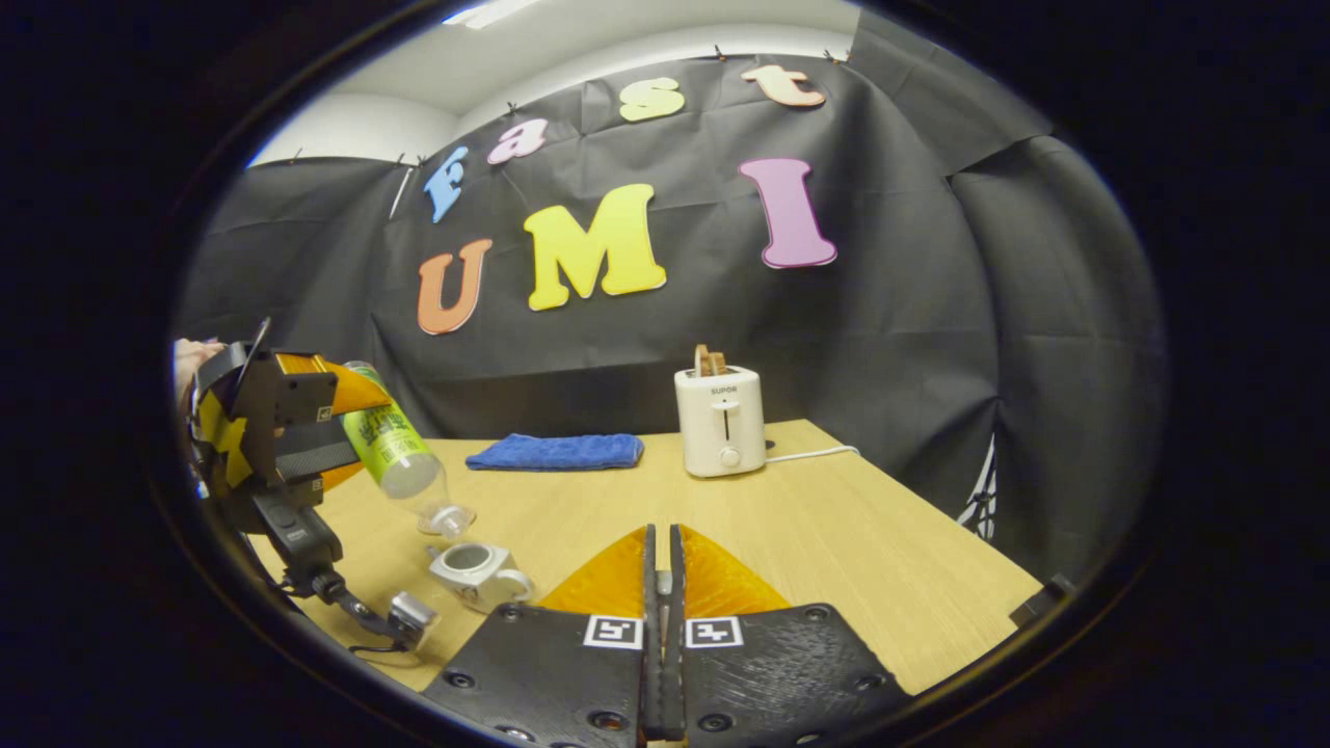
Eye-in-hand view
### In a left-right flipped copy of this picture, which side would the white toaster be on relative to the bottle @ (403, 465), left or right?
left

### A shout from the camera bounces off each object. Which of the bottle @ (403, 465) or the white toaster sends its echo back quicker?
the bottle

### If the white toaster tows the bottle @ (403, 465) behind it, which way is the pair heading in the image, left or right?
right

